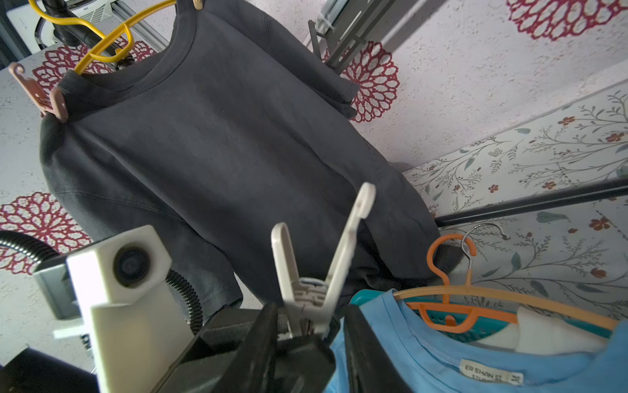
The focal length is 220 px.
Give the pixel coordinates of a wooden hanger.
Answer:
(510, 299)

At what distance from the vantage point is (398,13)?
0.420 metres

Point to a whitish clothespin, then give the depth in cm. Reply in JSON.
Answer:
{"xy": [310, 308], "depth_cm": 9.4}

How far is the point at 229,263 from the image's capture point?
317mm

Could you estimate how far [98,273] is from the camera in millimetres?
92

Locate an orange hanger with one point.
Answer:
(444, 268)

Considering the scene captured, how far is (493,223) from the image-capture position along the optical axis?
0.363m

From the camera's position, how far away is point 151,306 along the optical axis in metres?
0.110

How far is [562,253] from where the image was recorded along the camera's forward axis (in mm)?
279

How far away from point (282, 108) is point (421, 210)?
0.311 m

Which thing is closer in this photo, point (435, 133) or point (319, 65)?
point (319, 65)

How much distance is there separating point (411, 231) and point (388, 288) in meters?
0.106

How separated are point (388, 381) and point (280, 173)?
31.0 centimetres

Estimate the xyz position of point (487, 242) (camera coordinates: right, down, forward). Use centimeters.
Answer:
(28.7, 7.7, 35.7)

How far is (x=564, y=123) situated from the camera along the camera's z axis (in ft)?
1.210

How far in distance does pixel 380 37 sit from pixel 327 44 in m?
0.116

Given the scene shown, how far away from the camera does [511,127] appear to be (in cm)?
46.0

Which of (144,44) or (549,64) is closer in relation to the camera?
(549,64)

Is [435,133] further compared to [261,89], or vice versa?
[435,133]

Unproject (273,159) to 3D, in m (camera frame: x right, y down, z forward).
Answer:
(-0.062, -0.049, 0.355)
